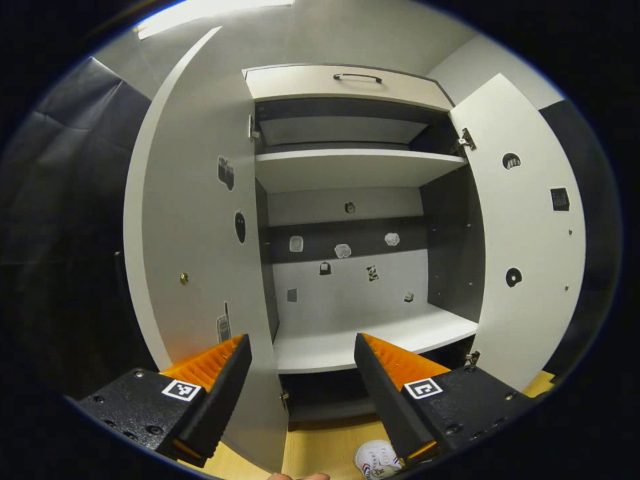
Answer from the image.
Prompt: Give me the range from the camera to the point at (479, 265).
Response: 385 millimeters

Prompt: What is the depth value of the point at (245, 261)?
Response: 238 millimeters

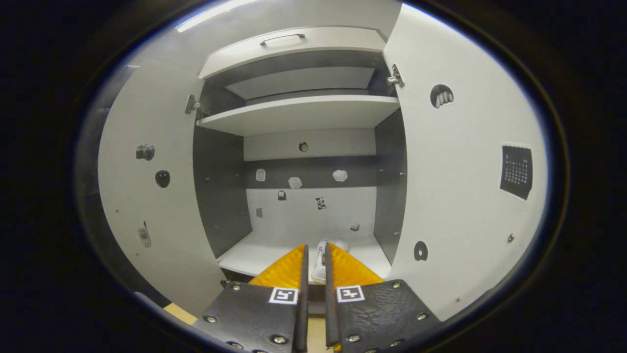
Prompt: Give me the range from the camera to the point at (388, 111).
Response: 313 millimeters

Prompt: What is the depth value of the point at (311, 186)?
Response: 564 millimeters

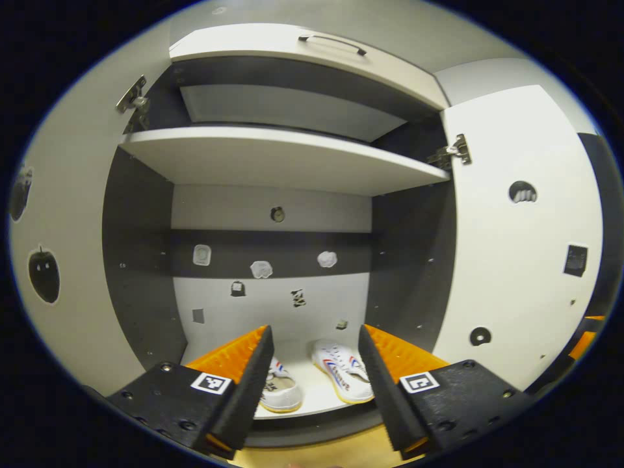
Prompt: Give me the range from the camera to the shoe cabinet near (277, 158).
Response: 272 millimeters

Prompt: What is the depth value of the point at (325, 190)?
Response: 467 millimeters

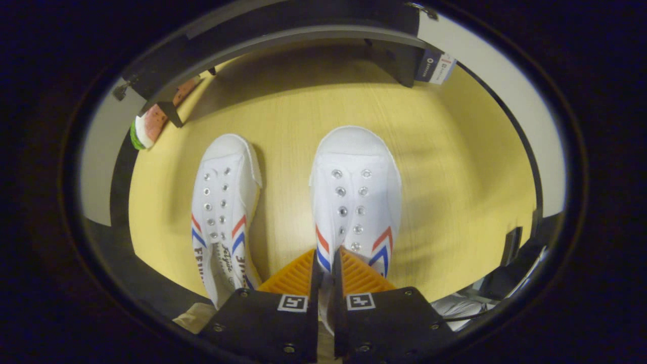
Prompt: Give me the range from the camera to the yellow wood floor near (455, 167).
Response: 178 millimeters

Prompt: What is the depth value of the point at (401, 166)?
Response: 183 millimeters

